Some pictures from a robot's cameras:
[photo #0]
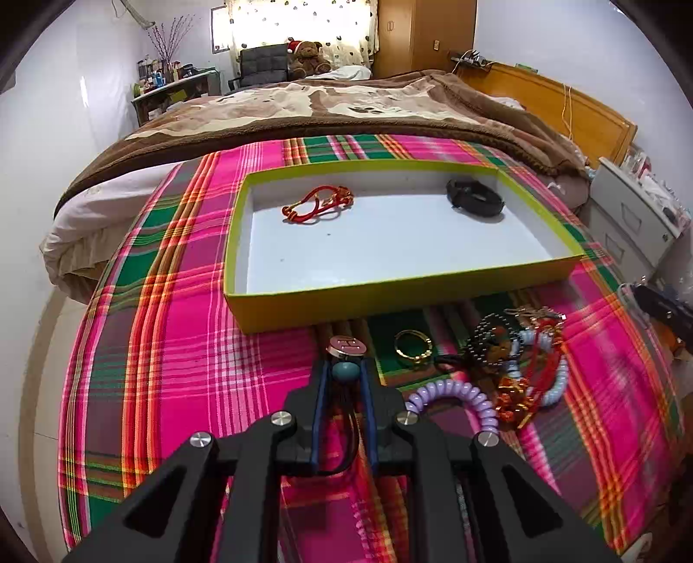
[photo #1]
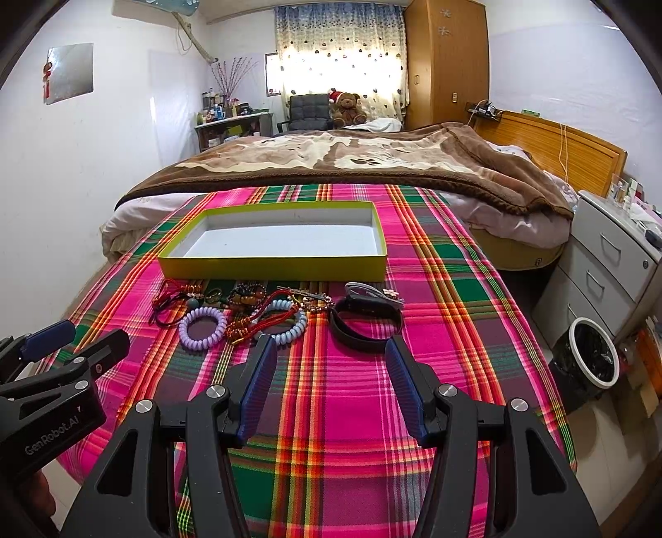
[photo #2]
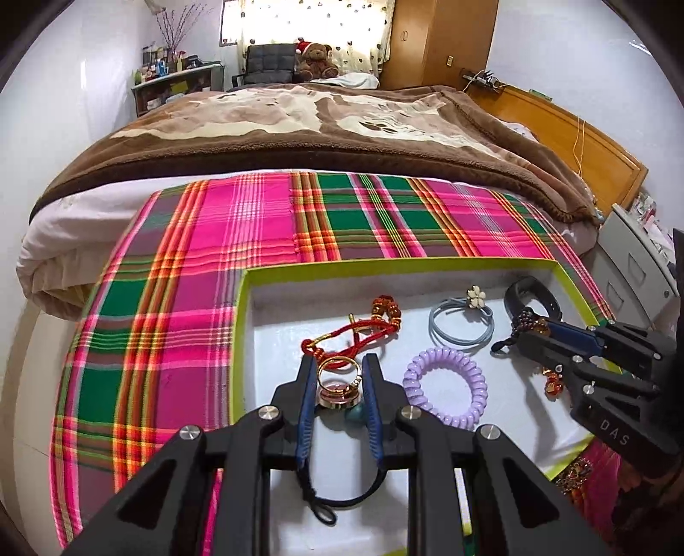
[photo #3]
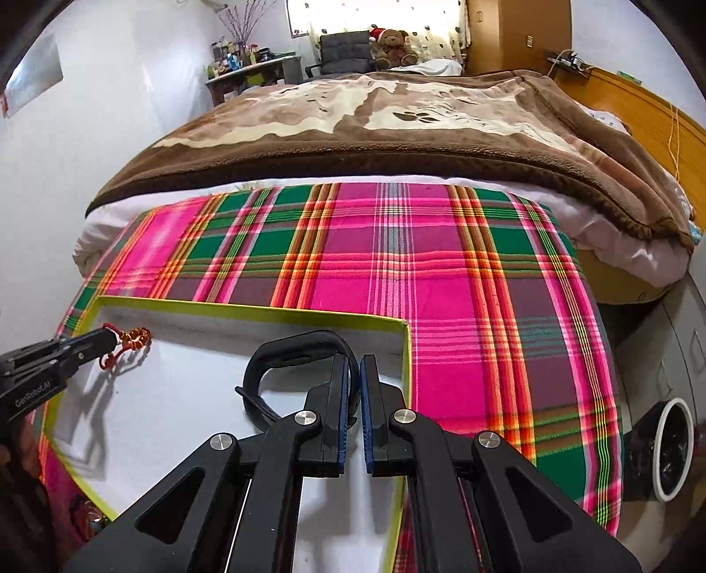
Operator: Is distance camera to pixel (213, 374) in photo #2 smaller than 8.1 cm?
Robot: No
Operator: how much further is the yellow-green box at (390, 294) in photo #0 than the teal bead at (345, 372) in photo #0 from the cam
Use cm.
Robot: 2.6
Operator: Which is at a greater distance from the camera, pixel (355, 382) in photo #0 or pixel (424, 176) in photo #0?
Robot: pixel (424, 176) in photo #0
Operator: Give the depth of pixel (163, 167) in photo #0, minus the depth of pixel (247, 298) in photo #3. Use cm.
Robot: 21.0
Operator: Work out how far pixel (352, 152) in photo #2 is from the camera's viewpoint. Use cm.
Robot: 39.7
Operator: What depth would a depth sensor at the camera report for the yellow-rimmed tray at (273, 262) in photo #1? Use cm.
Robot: 25.8
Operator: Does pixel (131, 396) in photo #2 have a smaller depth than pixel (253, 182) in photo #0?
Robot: Yes
